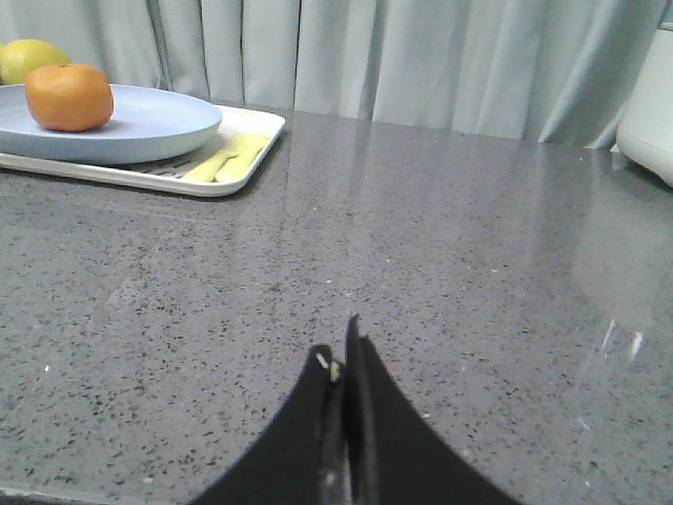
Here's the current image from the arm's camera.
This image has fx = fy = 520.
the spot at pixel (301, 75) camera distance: 28 inches
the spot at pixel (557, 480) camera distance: 8 inches
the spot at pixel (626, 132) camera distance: 25 inches
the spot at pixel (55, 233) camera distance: 13 inches
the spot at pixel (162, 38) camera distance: 28 inches
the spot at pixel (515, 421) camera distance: 9 inches
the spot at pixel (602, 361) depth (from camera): 11 inches
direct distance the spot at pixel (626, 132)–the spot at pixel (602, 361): 18 inches
